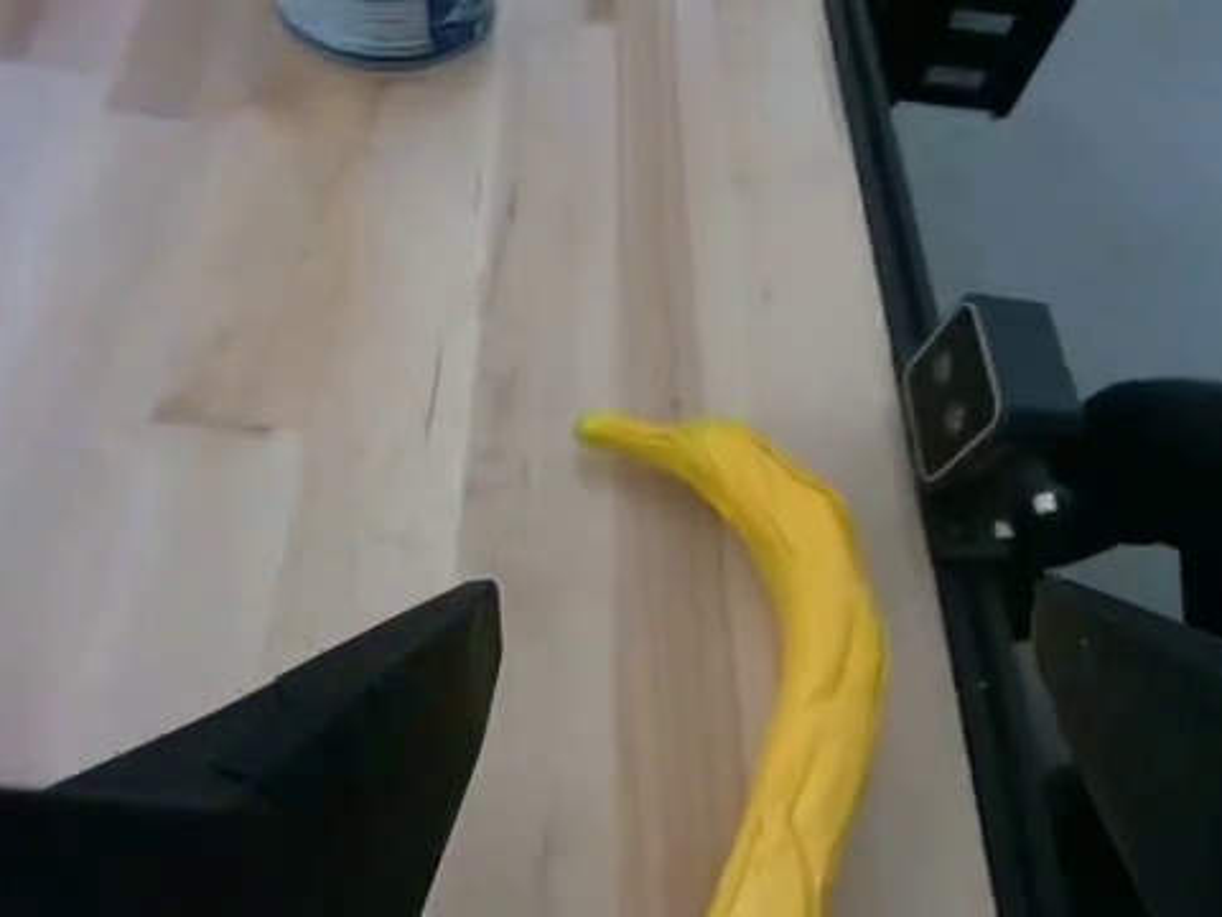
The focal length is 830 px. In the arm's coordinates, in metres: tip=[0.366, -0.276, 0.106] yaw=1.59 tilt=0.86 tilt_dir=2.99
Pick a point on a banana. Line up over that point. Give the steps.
Banana: pixel (798, 625)
Spot straight below the gripper: (653, 752)
Offset right in the picture ≈ 0.031 m
Offset up in the picture ≈ 0.026 m
Picture right, in the arm's axes = (cos(yaw), sin(yaw)) = (cos(1.59), sin(1.59)) = (-0.019, 1.000)
Picture up, in the arm's axes = (-sin(yaw), cos(yaw)) = (-1.000, -0.019)
Move = offset right × picture right + offset up × picture up = 0.031 × (-0.019, 1.000) + 0.026 × (-1.000, -0.019) = (-0.027, 0.031) m
Target = tip + move = (0.366, -0.276) + (-0.027, 0.031) = (0.339, -0.245) m
Distance to move = √((-0.027)² + 0.031²) = 0.041 m
Lined up already (within 0.02 m)? 0.041 ≥ 0.02, so no
